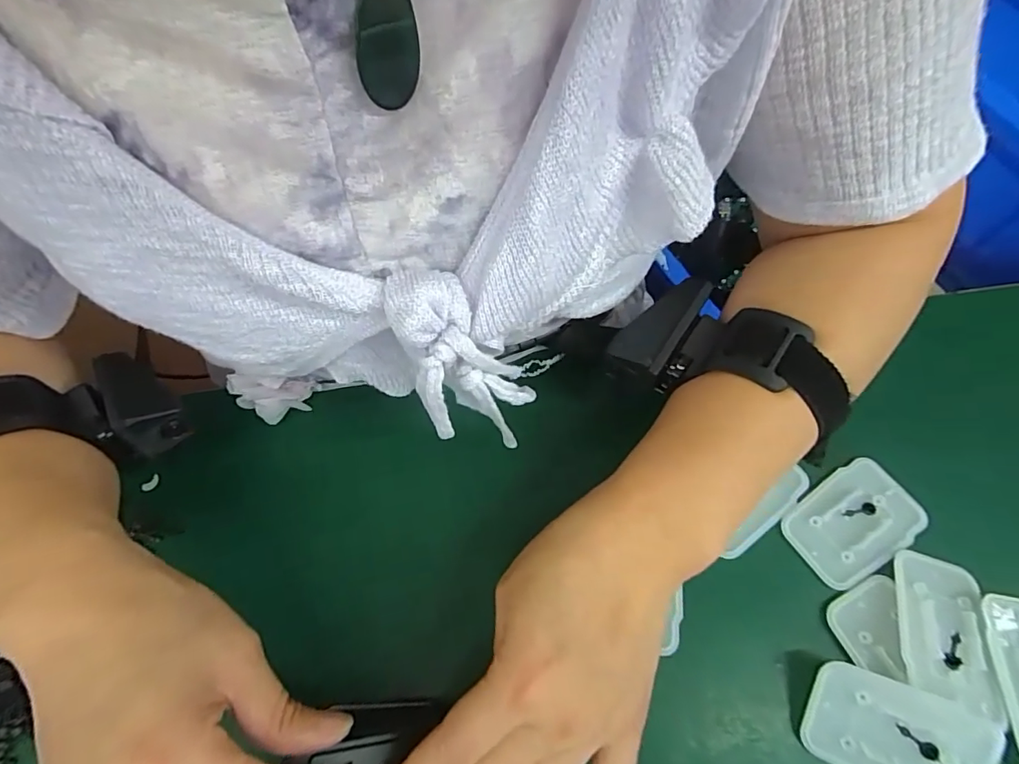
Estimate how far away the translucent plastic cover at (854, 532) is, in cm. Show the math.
Endpoints: (808, 565), (901, 486)
Actual size ≈ 6.3 cm
Size in the image = √((901 − 808)² + (565 − 486)²) = 122 px
Focal length ≈ 500 px
Depth = focal length × actual size / size in the image = 500 × 6.3 / 122 = 25.8 cm
